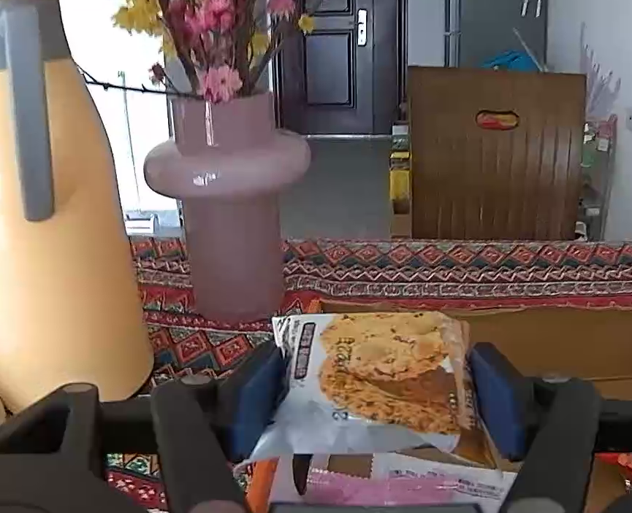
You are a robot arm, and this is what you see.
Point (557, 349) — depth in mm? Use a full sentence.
Measured from the camera, point (557, 349) is 366 mm away.
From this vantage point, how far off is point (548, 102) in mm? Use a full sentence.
Looking through the camera, point (548, 102) is about 1055 mm away.
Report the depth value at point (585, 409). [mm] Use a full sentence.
The estimated depth of point (585, 409) from the camera is 86 mm.
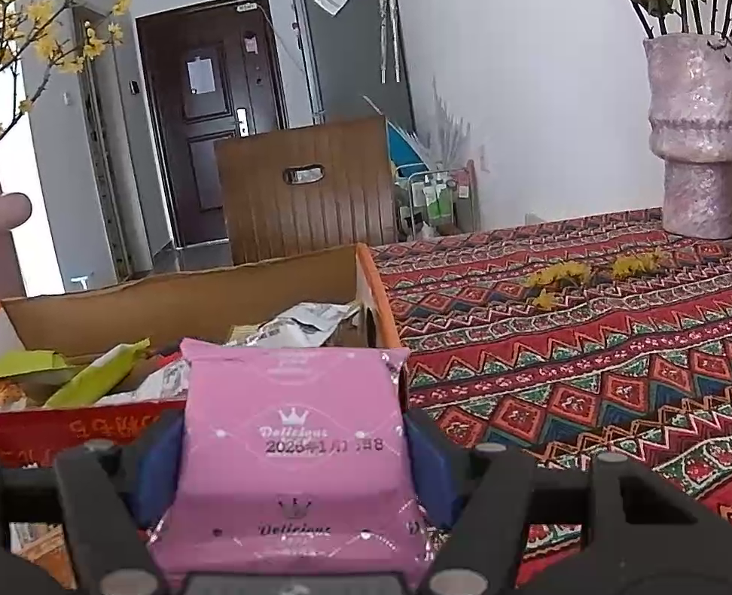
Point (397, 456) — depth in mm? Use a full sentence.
Measured from the camera, point (397, 456) is 120 mm away.
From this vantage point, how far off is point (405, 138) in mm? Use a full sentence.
Looking through the camera, point (405, 138) is about 2483 mm away.
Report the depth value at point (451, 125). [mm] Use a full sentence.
The estimated depth of point (451, 125) from the camera is 2274 mm.
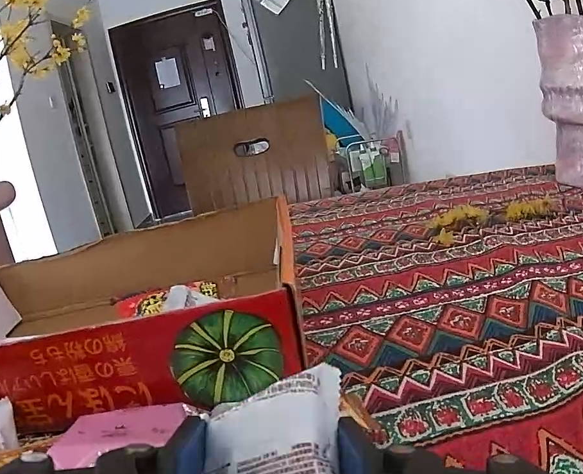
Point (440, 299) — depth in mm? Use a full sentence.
Measured from the camera, point (440, 299) is 334 mm away.
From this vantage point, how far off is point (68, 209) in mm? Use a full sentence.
Looking through the camera, point (68, 209) is about 3006 mm away.
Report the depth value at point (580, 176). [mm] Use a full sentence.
The estimated depth of point (580, 176) from the camera is 564 mm.
